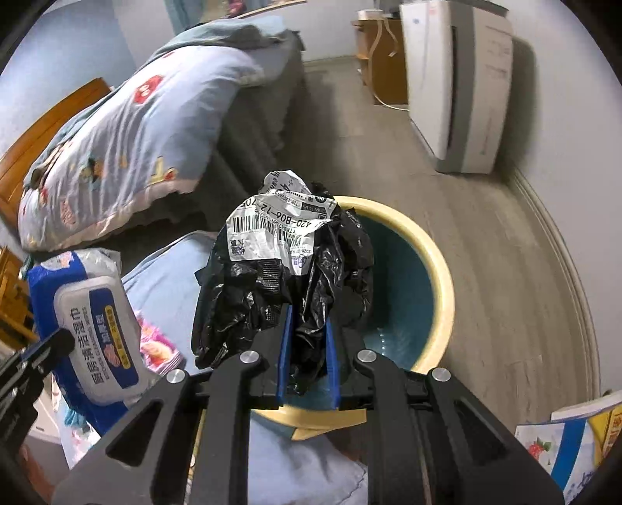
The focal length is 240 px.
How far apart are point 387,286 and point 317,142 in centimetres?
75.6

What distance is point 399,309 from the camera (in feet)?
1.139

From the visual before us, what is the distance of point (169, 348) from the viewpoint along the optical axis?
0.247m

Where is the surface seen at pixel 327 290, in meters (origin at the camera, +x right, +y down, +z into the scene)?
(0.010, 0.018, 0.123)

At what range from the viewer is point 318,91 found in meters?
1.361

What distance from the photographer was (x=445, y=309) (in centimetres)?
18.8

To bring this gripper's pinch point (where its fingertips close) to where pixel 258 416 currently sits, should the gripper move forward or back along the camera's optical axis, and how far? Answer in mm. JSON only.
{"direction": "forward", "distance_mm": 42}

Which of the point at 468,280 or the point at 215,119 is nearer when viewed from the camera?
the point at 215,119

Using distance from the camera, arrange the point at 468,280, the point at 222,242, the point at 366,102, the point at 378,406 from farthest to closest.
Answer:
the point at 366,102
the point at 468,280
the point at 222,242
the point at 378,406

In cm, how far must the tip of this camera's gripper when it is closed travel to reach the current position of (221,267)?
5.8

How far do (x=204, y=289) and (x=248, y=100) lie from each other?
21.87 inches

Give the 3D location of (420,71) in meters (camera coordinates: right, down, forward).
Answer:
(0.372, -0.606, 0.550)

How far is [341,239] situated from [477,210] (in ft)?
2.091

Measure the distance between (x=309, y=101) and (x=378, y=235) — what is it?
1.344m

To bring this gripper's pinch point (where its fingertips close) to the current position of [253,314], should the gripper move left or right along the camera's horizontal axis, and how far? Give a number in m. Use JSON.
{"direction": "left", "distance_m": 0.030}

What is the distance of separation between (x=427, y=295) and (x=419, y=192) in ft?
1.660

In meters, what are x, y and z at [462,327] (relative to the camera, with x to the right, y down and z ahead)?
(0.321, 0.151, 0.403)

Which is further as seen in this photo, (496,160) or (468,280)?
(496,160)

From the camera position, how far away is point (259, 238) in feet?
0.441

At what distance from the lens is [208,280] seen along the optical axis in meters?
0.127

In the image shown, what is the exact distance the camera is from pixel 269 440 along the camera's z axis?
0.583 ft

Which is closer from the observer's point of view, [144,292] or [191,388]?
[191,388]

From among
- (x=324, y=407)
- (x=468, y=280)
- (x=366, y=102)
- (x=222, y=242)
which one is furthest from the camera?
(x=366, y=102)

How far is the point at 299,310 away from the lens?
0.119m

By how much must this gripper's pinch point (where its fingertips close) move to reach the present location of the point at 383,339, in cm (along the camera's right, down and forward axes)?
(14.1, 12.2, 28.4)

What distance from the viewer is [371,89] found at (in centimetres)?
100.4

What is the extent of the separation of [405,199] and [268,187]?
568mm
